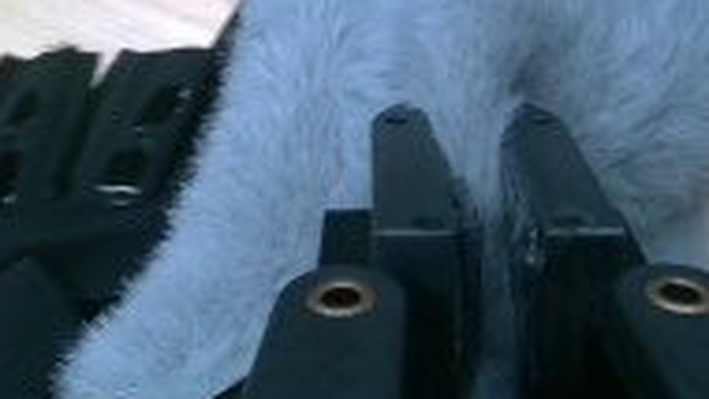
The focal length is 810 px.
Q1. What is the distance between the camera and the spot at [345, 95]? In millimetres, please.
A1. Approximately 130 millimetres.

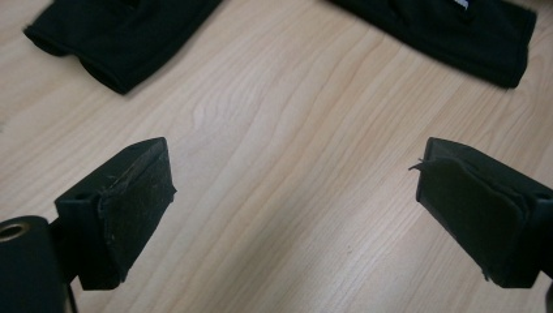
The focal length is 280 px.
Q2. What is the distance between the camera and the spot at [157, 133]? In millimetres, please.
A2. Approximately 179 millimetres.

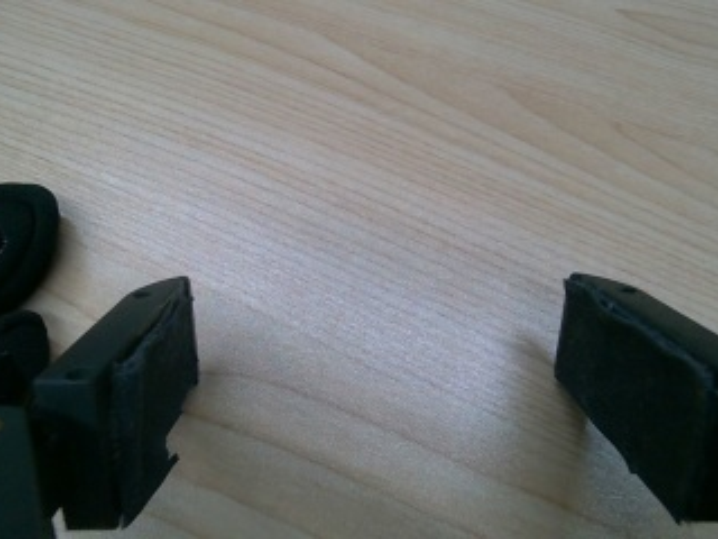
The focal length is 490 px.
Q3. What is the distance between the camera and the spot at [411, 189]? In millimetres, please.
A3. Approximately 128 millimetres.

